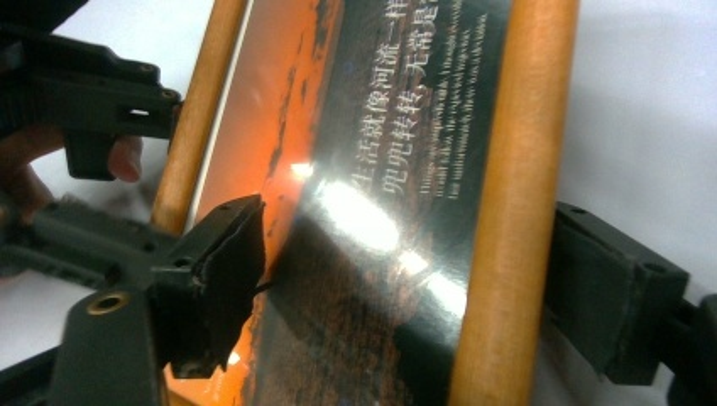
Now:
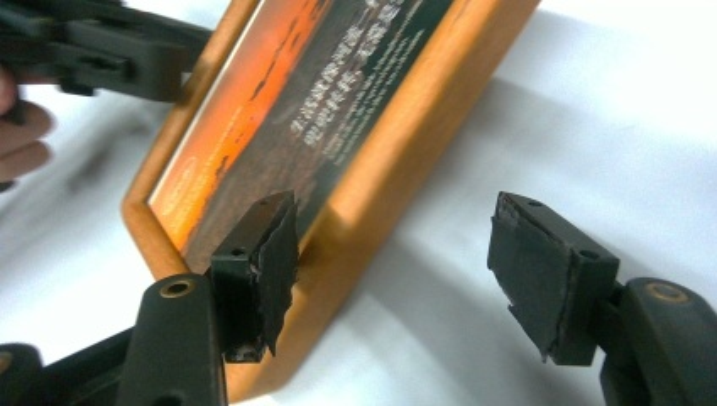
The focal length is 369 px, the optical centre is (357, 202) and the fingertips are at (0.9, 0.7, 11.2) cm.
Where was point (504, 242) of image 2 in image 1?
[271, 366]
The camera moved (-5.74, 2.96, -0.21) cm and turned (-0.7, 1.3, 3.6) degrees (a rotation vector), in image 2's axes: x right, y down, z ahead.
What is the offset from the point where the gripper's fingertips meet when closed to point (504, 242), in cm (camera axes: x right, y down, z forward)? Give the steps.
Match in image 1: (271, 366)
Lens distortion: small
With the camera's turn undone = (271, 366) rotated by (0.7, -1.3, -3.6) degrees = (273, 367)
Shift in x = 273 - 504 = -231 px
Pixels from centre = 273 - 357 = -84 px
Depth = (focal length × move right - pixels from centre × move ahead) / shift = (369 × (-5.74) - (-84) × (-0.21)) / (-231) = (-2118.06 - 17.64) / (-231) = -2135.7 / (-231) = 9.2 cm
Right of the camera = (x - centre x) × depth / focal length = (504 - 357) × 9.2 / 369 = 3.7 cm
Down from the camera = (y - centre y) × depth / focal length = (242 - 202) × 9.2 / 369 = 1.0 cm
From the fingertips = (right, down, depth) - fingertips = (3.7, 1.0, 9.2) - (0.9, 0.7, 11.2) = (2.8, 0.3, -2.0) cm
Between the fingers? maybe
